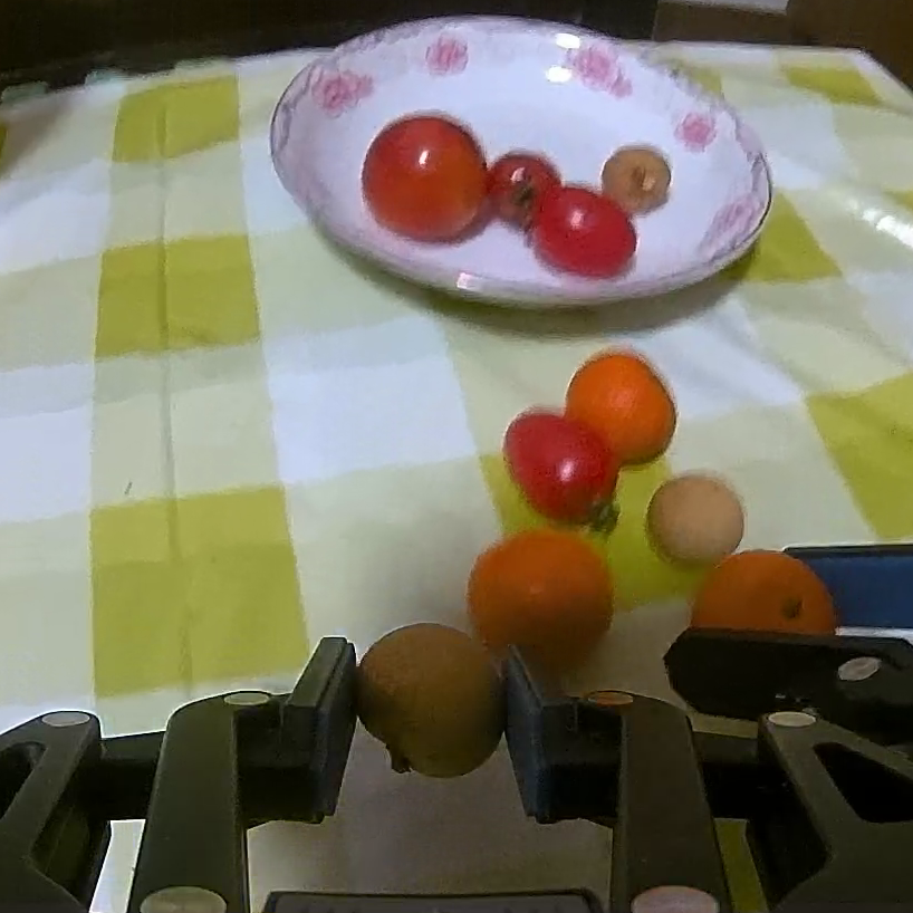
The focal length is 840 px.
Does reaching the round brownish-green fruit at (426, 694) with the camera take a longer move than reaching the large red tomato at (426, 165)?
no
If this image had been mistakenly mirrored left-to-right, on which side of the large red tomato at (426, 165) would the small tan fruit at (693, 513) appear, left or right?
left
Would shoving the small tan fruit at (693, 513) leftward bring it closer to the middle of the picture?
yes
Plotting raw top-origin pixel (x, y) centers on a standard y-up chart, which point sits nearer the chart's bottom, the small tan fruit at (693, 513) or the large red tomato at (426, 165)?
the large red tomato
